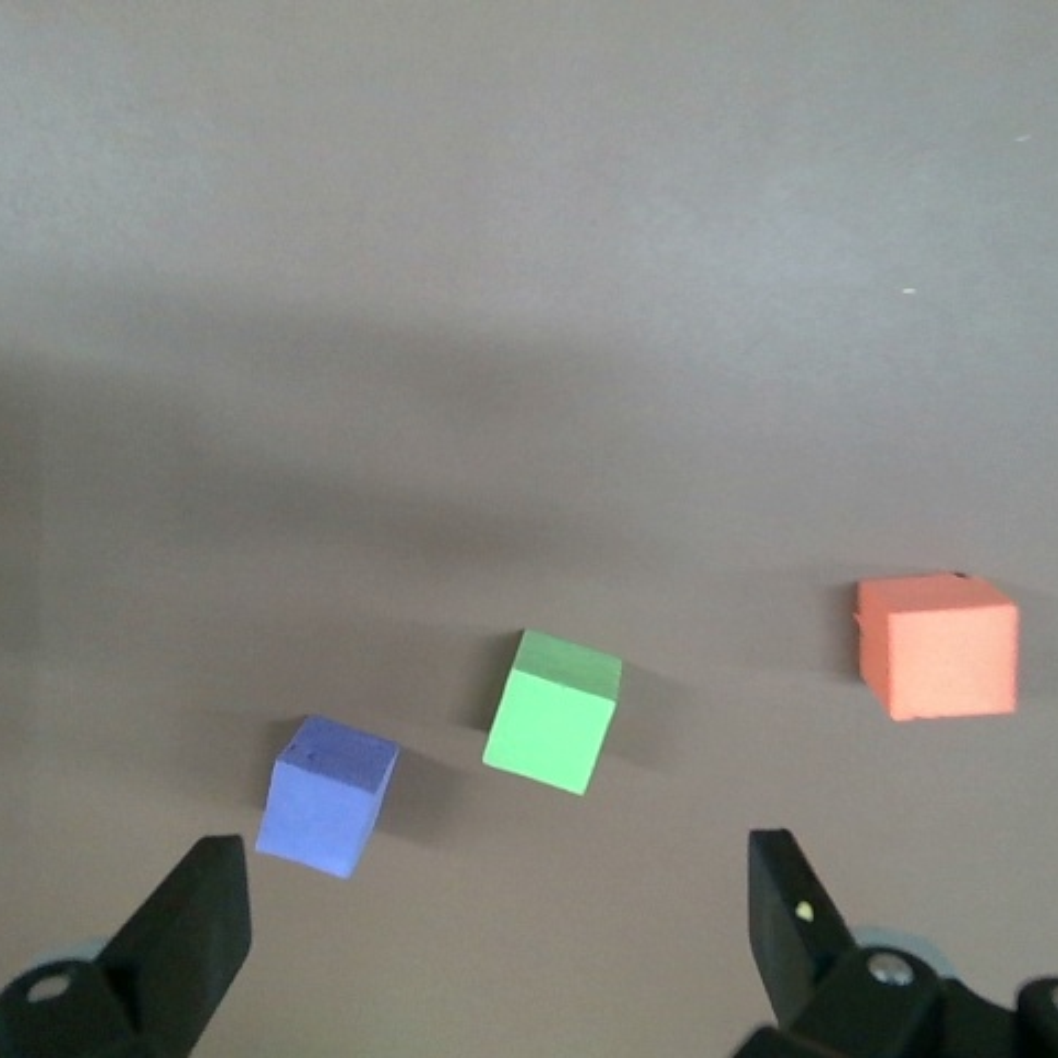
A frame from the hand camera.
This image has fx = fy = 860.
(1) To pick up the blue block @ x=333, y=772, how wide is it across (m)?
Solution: 0.062m
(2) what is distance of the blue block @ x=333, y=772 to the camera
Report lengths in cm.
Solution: 48.3cm
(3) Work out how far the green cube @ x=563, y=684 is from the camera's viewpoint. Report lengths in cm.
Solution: 45.2cm
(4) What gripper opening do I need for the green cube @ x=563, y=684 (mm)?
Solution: 58mm
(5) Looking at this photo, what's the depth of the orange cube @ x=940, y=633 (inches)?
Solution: 16.7in
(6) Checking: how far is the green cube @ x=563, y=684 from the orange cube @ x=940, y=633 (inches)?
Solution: 7.6in
